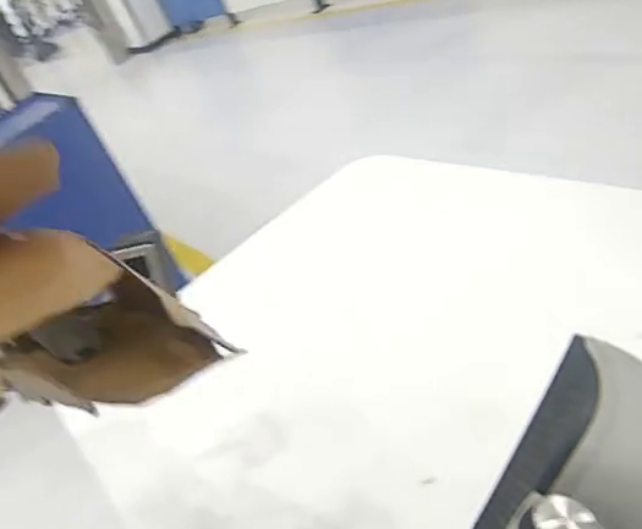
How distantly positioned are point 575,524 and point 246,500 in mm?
451

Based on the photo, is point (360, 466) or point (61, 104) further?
point (61, 104)

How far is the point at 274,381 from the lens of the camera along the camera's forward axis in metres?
0.596

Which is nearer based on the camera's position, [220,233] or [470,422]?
[470,422]

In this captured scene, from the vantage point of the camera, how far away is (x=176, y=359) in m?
0.261

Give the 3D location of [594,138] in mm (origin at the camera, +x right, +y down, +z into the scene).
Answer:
(869, -406, 2120)

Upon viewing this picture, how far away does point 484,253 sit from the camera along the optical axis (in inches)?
26.11

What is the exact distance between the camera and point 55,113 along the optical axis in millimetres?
1361

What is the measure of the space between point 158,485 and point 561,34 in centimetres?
296.4

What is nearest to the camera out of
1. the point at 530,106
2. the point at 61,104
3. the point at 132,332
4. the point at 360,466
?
the point at 132,332

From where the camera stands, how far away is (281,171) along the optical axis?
9.108ft

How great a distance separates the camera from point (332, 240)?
2.586 feet

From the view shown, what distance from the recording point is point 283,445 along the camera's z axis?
1.727 feet

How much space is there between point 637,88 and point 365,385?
2153 mm

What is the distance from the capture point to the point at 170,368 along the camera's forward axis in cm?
25.8

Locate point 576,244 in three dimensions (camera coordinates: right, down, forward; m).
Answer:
(0.247, -0.020, 0.631)

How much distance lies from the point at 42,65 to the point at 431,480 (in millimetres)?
6556

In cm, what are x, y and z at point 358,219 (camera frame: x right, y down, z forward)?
(5.1, -6.4, 80.8)

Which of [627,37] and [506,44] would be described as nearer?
[627,37]

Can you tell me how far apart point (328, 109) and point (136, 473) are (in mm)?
2882

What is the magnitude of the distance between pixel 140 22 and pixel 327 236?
5.694m

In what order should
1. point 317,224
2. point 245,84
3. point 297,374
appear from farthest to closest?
point 245,84, point 317,224, point 297,374

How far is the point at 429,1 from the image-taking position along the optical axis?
4.158m
